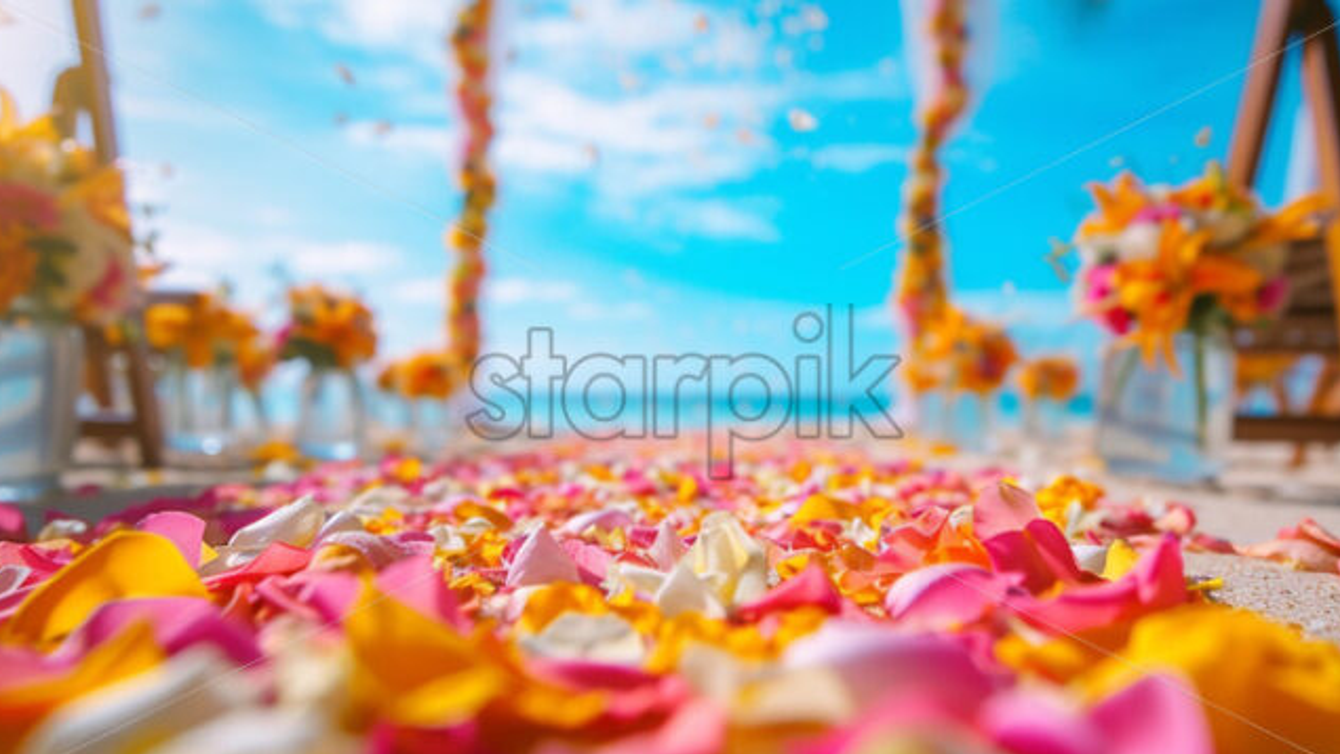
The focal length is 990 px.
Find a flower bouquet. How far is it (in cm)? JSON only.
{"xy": [1176, 312], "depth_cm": 93.4}
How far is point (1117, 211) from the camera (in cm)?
95.7
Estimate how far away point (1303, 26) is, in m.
1.09
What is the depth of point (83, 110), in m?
1.18
